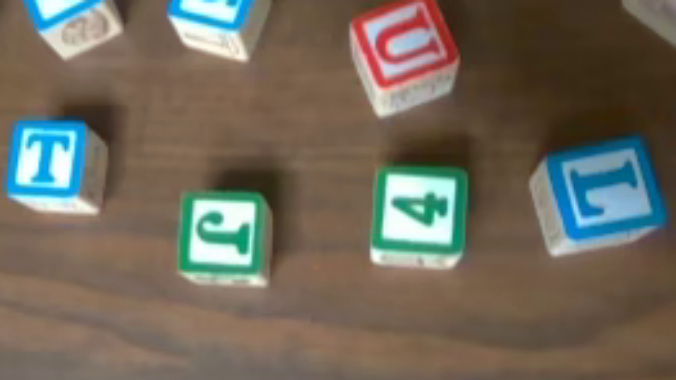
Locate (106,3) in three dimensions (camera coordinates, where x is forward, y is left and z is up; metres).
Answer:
(0.325, 0.092, 0.075)

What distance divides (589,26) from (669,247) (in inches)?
3.37

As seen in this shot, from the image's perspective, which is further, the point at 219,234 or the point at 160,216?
the point at 160,216

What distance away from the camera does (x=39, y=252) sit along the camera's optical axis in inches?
12.92

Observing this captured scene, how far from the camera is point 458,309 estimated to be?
31.9 cm

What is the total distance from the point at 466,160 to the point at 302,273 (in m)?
0.074

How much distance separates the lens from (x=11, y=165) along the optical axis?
30.6cm

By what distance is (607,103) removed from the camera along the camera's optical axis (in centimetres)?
33.4

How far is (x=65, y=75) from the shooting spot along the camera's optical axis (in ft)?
1.135

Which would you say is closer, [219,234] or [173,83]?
[219,234]

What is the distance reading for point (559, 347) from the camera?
315 millimetres

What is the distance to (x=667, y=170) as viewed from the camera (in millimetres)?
328

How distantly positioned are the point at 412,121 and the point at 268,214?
0.221ft

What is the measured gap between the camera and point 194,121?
1.112ft

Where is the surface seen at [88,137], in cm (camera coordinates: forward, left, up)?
(31.1, 9.5, 2.1)

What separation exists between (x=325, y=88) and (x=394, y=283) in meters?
0.081

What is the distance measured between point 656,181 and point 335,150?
0.367ft

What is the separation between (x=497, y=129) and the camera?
334 millimetres

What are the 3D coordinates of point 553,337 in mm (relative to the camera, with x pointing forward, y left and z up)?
(316, -73, -52)

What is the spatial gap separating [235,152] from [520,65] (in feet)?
0.365
